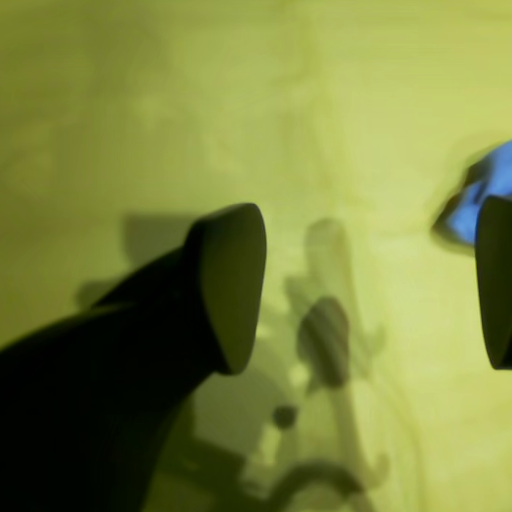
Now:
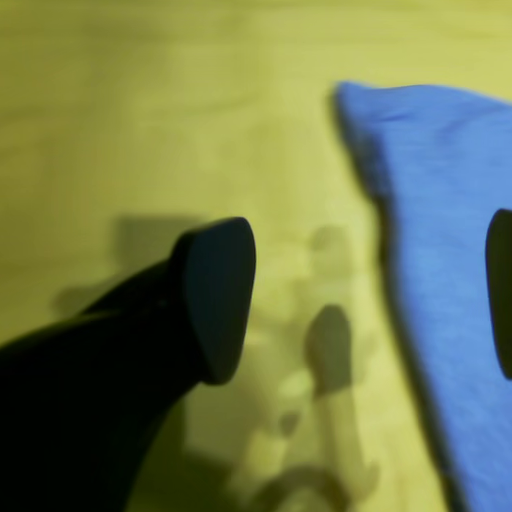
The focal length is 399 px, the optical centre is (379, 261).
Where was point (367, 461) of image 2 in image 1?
[373, 454]
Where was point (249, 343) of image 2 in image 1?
[258, 334]
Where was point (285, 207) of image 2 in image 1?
[292, 203]
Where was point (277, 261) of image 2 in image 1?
[285, 256]
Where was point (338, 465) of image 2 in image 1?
[348, 457]
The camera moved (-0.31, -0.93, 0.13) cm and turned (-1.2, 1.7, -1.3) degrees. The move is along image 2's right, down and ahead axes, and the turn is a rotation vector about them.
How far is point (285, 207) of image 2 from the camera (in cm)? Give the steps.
Match in image 1: (292, 203)
Lens distortion: small
Without the rotation = (292, 203) rotated by (1.2, -1.7, 1.3) degrees = (281, 192)
Shift in y = 192 − 207 = -15 px
Pixels from centre = 192 − 261 = -69 px
Depth = (focal length × move down − pixels from centre × move ahead) ÷ shift = (399 × (-0.93) − (-69) × 0.13) ÷ (-15) = (-371.07 − (-8.97)) ÷ (-15) = -362.1 ÷ (-15) = 24.1 cm
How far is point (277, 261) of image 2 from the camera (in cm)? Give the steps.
Match in image 1: (285, 256)
Lens distortion: small
Without the rotation = (285, 256) rotated by (1.2, -1.7, 1.3) degrees = (273, 245)
Shift in y = 245 − 261 = -16 px
Pixels from centre = 245 − 261 = -16 px
Depth = (focal length × move down − pixels from centre × move ahead) ÷ shift = (399 × (-0.93) − (-16) × 0.13) ÷ (-16) = (-371.07 − (-2.08)) ÷ (-16) = -368.99 ÷ (-16) = 23.1 cm
